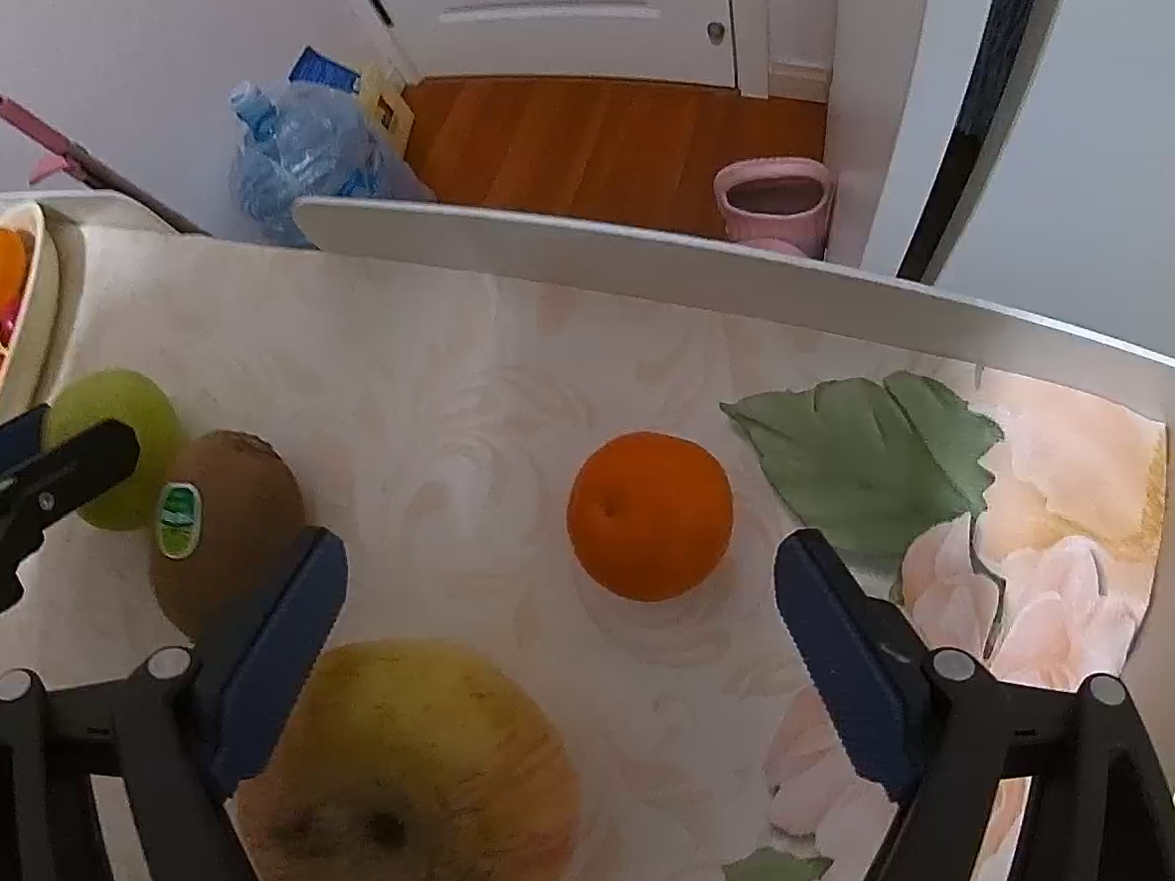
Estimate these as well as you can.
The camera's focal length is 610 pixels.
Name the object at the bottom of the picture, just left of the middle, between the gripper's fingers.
It is a yellow apple with reddish streaks.
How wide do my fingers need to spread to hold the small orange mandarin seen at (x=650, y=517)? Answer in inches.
1.4
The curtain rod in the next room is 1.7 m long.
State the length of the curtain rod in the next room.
1.7 m
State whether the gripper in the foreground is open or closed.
Open
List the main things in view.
Fruit, gripper fingers, floral tabletop, plastic bag, pink boot-like item, door
